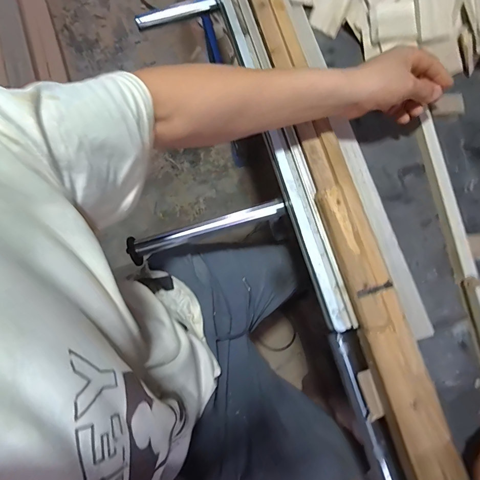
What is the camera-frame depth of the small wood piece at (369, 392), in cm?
43.2
